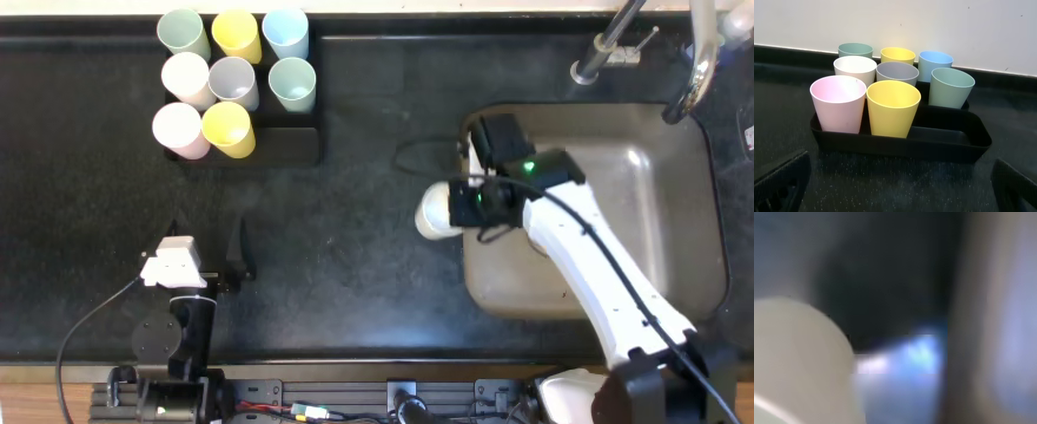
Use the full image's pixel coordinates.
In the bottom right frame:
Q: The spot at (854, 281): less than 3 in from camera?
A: no
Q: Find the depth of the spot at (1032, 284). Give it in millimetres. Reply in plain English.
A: The spot at (1032, 284) has a depth from the camera of 169 mm.
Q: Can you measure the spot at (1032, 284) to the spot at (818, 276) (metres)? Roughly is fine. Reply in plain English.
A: The distance of the spot at (1032, 284) from the spot at (818, 276) is about 0.09 m.
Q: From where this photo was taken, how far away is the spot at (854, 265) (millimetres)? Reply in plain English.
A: Seen from the camera, the spot at (854, 265) lies at a depth of 176 mm.
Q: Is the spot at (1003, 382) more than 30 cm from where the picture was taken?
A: no
